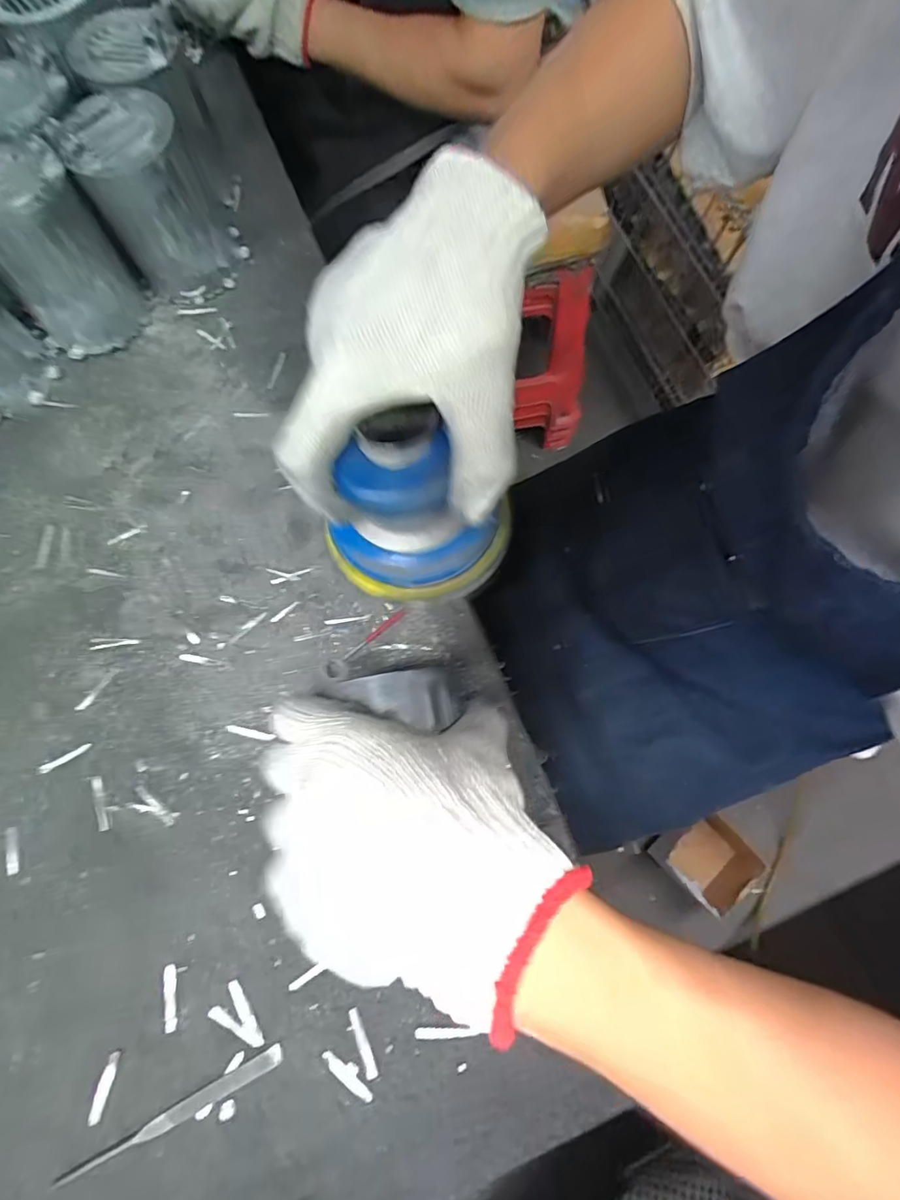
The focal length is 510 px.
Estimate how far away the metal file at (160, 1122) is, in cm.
29.7
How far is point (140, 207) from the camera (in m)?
0.39
